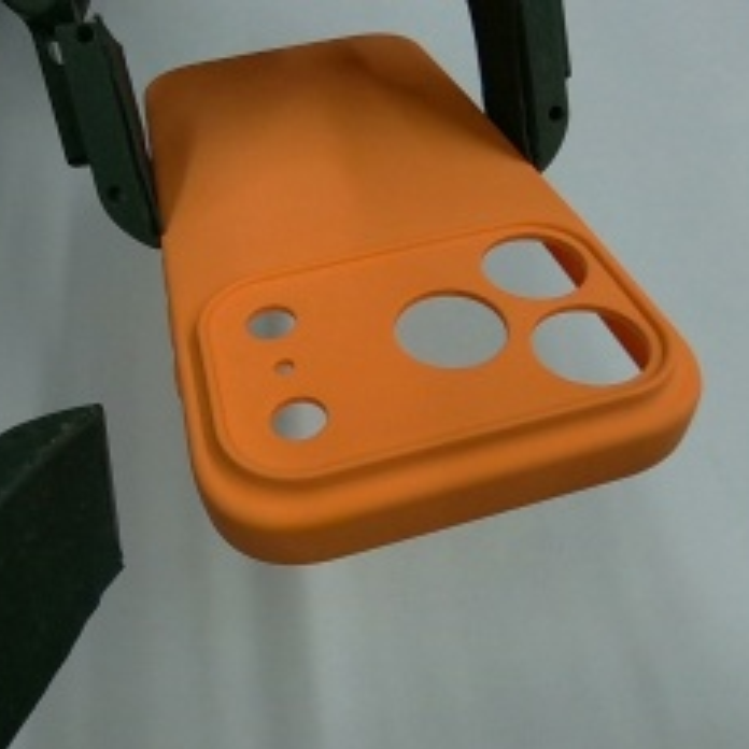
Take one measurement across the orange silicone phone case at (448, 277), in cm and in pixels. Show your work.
Real span ≈ 7.4 cm
Edge pixels: (174, 327), (605, 249)
Apparent span = √((605 − 174)² + (327 − 249)²) = 438 px
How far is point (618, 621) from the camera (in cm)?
23.7
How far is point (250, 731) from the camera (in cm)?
18.4
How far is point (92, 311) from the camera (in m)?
0.225
